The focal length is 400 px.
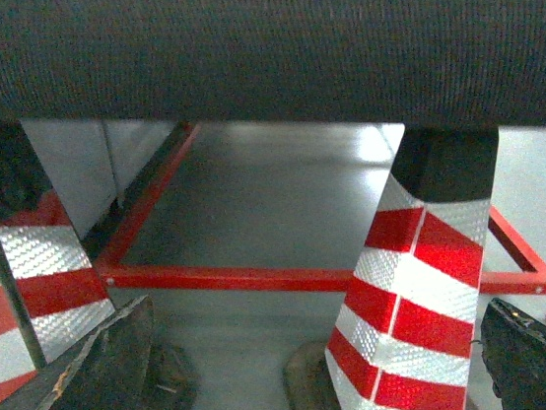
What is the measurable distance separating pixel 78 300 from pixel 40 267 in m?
0.083

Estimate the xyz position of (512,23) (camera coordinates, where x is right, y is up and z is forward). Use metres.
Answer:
(0.070, 0.053, 0.116)

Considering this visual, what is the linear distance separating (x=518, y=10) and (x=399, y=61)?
0.035m

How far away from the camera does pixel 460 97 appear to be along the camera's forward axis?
0.135 m

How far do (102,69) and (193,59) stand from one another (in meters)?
0.032

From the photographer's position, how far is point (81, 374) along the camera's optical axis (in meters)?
0.071

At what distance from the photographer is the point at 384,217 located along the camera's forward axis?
570mm

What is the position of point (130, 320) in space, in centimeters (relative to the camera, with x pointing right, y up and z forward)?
(-3.2, -2.6, 8.9)

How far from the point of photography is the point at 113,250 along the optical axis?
101.8 cm

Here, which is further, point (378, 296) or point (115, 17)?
point (378, 296)

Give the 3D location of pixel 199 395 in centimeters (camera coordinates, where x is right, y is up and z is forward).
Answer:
(-15.2, -39.7, 80.8)

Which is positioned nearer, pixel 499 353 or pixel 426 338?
pixel 499 353

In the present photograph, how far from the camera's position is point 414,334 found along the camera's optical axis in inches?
21.83

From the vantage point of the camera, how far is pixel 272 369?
2.832 feet

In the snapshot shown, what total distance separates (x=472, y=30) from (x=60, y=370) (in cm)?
13.5

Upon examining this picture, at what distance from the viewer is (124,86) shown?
14.2 centimetres

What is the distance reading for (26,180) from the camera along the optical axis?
19.46 inches

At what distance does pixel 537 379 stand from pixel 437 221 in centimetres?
44.4

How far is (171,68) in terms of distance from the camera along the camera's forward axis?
136 millimetres

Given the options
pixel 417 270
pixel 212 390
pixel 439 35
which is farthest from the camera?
pixel 212 390

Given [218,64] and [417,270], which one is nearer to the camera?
[218,64]

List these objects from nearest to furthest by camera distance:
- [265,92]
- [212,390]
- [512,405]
[512,405] < [265,92] < [212,390]

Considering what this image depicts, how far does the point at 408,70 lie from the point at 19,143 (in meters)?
0.499
